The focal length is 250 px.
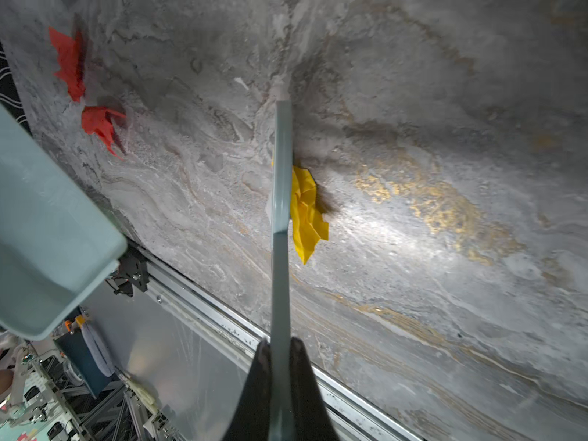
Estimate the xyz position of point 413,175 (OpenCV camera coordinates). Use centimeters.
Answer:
(7.4, -2.7, 15.9)

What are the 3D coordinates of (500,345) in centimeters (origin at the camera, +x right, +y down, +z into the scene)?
(13.4, 7.6, 17.1)

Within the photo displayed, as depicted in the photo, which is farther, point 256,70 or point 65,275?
point 256,70

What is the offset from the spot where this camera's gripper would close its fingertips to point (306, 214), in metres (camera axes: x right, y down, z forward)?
(0.016, -0.053, 0.096)

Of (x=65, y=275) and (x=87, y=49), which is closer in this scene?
(x=65, y=275)

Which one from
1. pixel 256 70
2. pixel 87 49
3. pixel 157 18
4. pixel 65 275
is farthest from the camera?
pixel 87 49

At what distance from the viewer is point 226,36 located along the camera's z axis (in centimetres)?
18.5

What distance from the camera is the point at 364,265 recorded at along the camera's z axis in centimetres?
19.9

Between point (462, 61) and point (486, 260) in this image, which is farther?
point (486, 260)

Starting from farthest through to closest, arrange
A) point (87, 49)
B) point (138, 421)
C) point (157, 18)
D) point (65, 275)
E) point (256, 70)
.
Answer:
1. point (138, 421)
2. point (87, 49)
3. point (157, 18)
4. point (256, 70)
5. point (65, 275)

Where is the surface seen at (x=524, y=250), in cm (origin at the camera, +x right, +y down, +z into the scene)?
(12.8, 1.5, 14.6)

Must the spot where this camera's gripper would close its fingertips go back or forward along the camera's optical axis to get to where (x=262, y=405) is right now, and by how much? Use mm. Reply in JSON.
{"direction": "back", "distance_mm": 30}

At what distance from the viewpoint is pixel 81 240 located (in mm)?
120

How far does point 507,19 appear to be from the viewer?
11.8 cm

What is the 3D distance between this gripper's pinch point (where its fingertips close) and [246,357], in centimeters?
26.6

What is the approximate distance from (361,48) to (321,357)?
25.6 cm

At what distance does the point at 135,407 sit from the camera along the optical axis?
67.3 cm

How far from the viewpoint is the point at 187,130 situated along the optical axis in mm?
240

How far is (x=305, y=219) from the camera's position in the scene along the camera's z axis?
0.628ft

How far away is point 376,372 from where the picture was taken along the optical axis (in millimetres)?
231

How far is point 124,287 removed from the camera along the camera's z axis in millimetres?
459

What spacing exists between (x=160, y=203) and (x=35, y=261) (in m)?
0.166

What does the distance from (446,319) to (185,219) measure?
0.272 m

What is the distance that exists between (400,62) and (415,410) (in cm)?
25.6

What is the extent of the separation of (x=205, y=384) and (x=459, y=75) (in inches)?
19.72

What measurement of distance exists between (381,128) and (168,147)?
221 mm

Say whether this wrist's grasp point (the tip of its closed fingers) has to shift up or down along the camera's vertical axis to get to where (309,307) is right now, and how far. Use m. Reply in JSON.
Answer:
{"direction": "down", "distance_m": 0.031}
